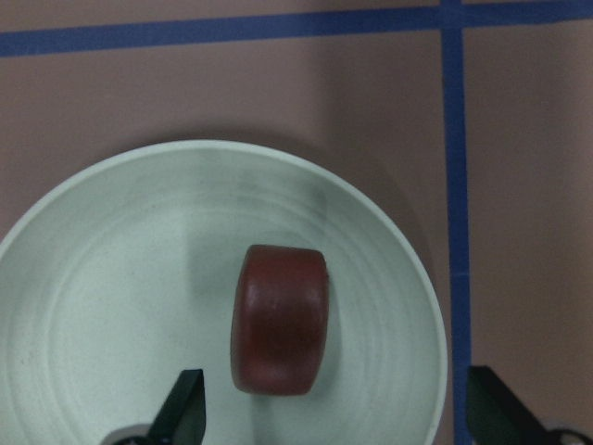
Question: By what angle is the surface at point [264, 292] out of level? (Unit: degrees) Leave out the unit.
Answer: 21

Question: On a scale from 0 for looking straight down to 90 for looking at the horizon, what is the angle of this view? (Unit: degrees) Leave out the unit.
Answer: 9

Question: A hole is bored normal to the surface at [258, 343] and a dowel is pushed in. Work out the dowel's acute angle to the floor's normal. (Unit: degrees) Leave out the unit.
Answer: 0

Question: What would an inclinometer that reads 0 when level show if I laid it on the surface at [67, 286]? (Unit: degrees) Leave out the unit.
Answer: 16

